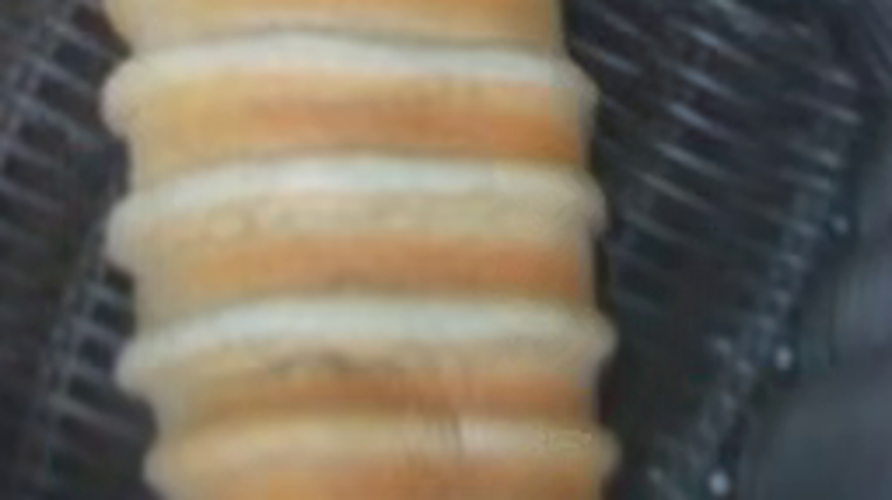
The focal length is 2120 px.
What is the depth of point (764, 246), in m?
0.32
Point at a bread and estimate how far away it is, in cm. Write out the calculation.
Position in the image: (355, 229)
Edges: (119, 361), (608, 333)
Apparent size = sqrt((608 - 119)**2 + (361 - 333)**2) = 490 px
True size ~ 6.5 cm
Distance from the camera = focal length * true size / apparent size = 2120 * 6.5 / 490 = 28.1 cm
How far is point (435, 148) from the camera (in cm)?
27.7
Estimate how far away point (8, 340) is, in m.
0.33
